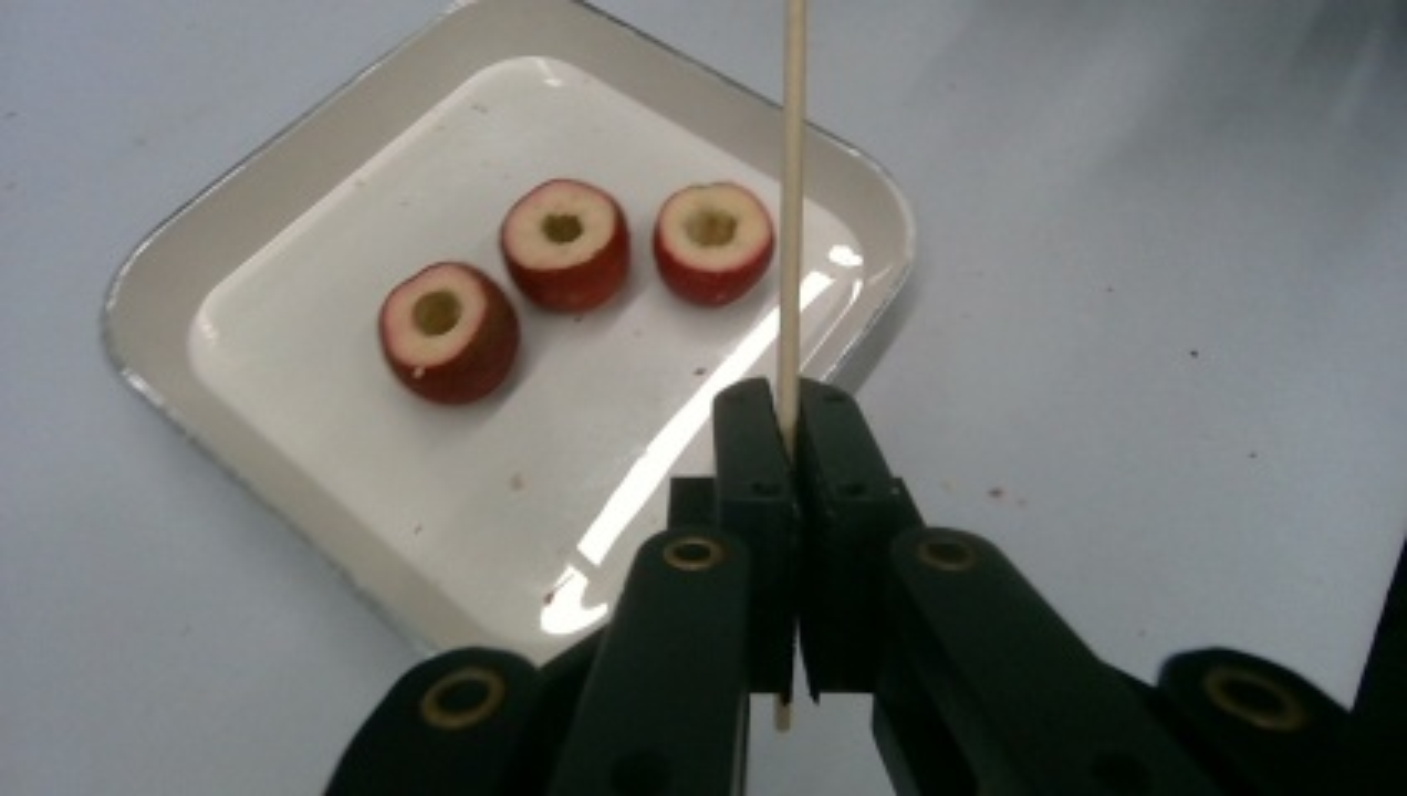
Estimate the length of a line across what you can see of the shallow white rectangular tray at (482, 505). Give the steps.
Actual size ≈ 15.0 cm
Edge pixels: (290, 522), (701, 66)
Size in pixels = √((701 − 290)² + (522 − 66)²) = 614 px
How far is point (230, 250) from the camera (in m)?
0.18
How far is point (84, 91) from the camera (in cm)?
21.3
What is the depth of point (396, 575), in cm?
15.0
